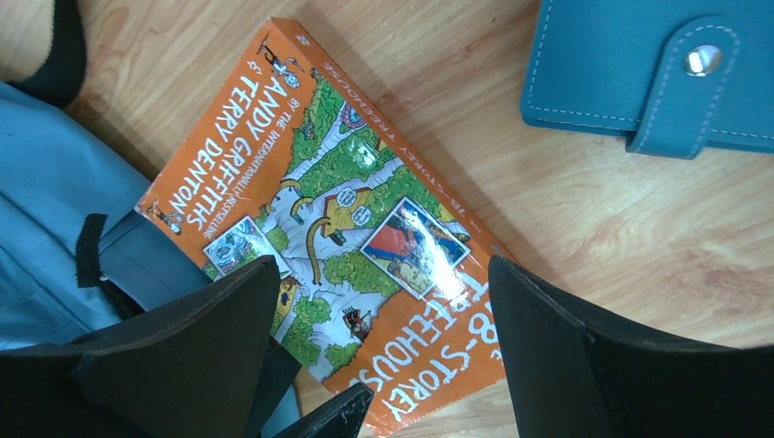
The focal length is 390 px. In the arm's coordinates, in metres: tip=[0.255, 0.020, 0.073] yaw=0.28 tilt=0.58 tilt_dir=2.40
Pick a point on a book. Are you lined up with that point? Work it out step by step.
Book: pixel (338, 210)
Going straight down, the gripper lands at: (396, 227)
Error right in the picture ≈ -0.029 m
Error up in the picture ≈ 0.005 m
Picture right, in the arm's axes = (cos(yaw), sin(yaw)) = (cos(0.28), sin(0.28)) = (0.961, 0.276)
Picture up, in the arm's axes = (-sin(yaw), cos(yaw)) = (-0.276, 0.961)
Move = error right × picture right + error up × picture up = -0.029 × (0.961, 0.276) + 0.005 × (-0.276, 0.961) = (-0.029, -0.003) m
Goal = tip + move = (0.255, 0.020) + (-0.029, -0.003) = (0.226, 0.017) m
Distance to move = √((-0.029)² + (-0.003)²) = 0.029 m
Lined up (within 0.02 m)? 0.029 ≥ 0.02, so no
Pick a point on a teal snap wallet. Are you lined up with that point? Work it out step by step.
Teal snap wallet: pixel (657, 73)
Going straight down, the gripper lands at: (396, 227)
Error right in the picture ≈ 0.091 m
Error up in the picture ≈ 0.067 m
Picture right, in the arm's axes = (cos(yaw), sin(yaw)) = (cos(0.28), sin(0.28)) = (0.961, 0.276)
Picture up, in the arm's axes = (-sin(yaw), cos(yaw)) = (-0.276, 0.961)
Move = error right × picture right + error up × picture up = 0.091 × (0.961, 0.276) + 0.067 × (-0.276, 0.961) = (0.069, 0.090) m
Goal = tip + move = (0.255, 0.020) + (0.069, 0.090) = (0.324, 0.110) m
Distance to move = √(0.069² + 0.090²) = 0.113 m
Lined up (within 0.02 m)? 0.113 ≥ 0.02, so no
